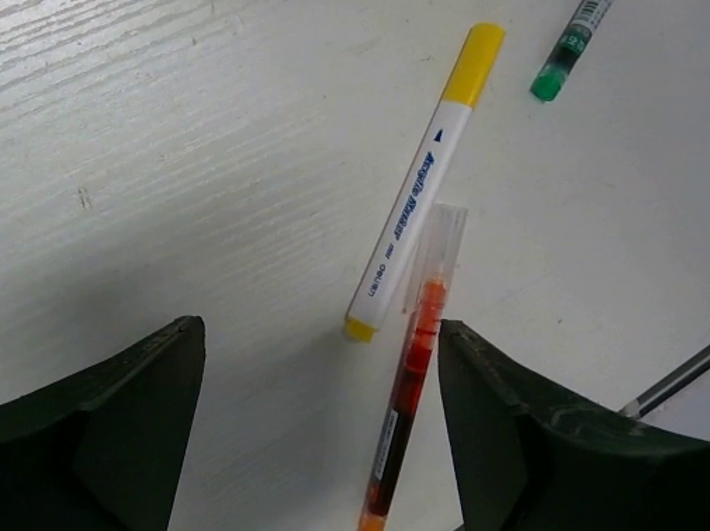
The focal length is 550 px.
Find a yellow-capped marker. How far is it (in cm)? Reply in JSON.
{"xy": [394, 250], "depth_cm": 20.5}
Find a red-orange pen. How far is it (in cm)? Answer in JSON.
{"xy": [437, 256], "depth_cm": 21.4}
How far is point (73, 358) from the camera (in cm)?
17.3
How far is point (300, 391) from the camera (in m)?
0.205
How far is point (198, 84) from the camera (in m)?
0.169
